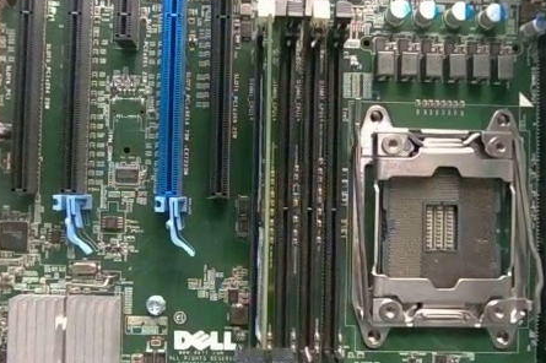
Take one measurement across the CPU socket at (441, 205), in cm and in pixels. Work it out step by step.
True span ≈ 8.4 cm
Edges: (441, 130), (441, 326)
Span in pixels = 326 - 130 = 196 px
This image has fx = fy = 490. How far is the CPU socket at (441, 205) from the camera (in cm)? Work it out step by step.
Depth = focal length · true span / span in pixels = 490 · 8.4 / 196 = 21.0 cm
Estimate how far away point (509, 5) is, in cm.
21.3
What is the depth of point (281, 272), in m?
0.205
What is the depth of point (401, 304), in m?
0.205
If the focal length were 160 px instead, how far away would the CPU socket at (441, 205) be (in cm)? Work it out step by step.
Depth = focal length · true span / span in pixels = 160 · 8.4 / 196 = 6.9 cm
